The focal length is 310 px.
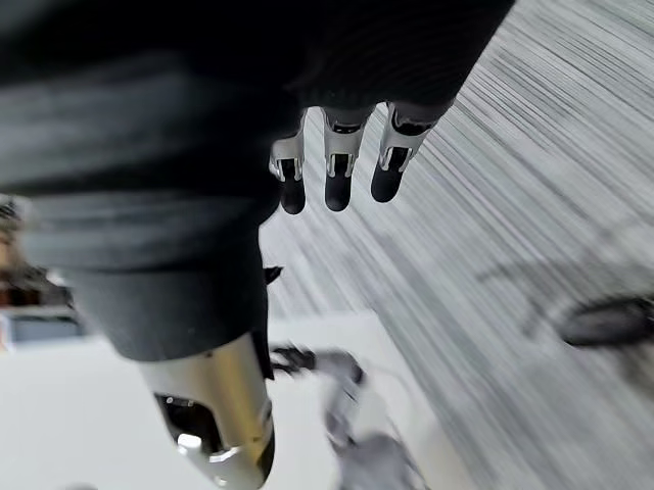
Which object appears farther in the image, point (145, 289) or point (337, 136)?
point (337, 136)

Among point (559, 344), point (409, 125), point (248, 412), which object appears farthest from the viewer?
point (559, 344)

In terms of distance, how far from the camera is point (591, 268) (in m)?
0.52

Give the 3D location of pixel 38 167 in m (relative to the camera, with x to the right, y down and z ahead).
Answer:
(-0.043, -0.013, 0.047)

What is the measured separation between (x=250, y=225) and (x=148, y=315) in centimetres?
2.8

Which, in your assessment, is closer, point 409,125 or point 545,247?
point 409,125

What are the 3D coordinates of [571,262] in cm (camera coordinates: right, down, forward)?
(43.7, 1.3, 53.4)

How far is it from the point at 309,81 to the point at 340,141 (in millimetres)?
87

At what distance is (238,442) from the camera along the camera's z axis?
8.9 cm

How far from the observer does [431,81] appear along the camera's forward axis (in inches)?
2.78

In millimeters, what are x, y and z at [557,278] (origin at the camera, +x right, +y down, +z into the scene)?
(419, 40, 543)

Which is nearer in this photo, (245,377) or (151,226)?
(151,226)

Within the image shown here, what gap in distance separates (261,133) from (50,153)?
32 mm

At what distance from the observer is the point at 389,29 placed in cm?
5.7

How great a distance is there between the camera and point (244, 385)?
0.08m

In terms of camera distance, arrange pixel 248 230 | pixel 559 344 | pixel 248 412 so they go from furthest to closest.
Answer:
pixel 559 344
pixel 248 412
pixel 248 230

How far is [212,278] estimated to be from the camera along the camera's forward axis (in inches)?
2.54

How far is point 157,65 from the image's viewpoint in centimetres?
4.3

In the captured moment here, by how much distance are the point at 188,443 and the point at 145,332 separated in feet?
0.13

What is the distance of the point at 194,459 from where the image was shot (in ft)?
0.29

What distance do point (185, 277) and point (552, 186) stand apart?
699 mm

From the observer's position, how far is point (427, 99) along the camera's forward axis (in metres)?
0.08

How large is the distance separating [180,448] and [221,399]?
0.068ft
